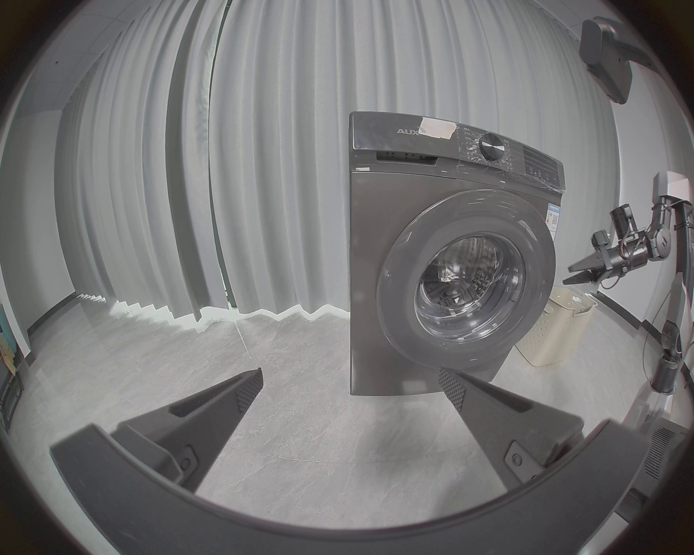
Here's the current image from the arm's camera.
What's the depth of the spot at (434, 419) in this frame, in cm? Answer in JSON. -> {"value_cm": 51.7}
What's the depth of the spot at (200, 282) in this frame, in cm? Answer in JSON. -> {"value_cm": 97.1}
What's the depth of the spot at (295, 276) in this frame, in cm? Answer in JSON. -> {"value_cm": 103.1}
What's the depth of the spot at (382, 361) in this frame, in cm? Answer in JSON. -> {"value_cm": 53.2}
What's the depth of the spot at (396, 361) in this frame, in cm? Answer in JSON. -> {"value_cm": 53.2}
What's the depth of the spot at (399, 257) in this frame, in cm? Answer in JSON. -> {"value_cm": 36.3}
